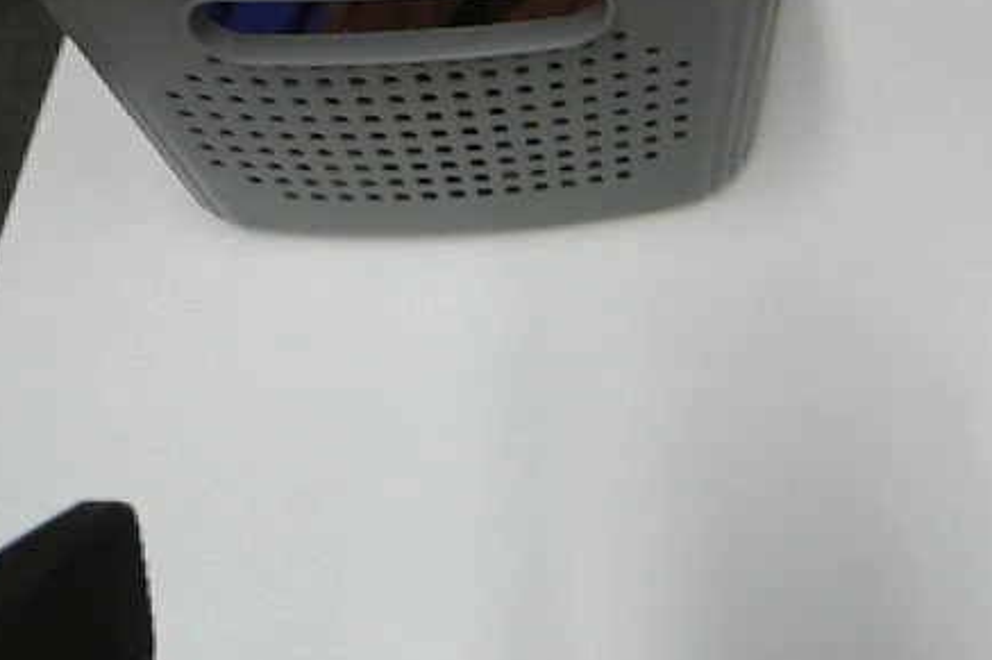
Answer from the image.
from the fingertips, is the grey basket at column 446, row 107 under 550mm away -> Yes
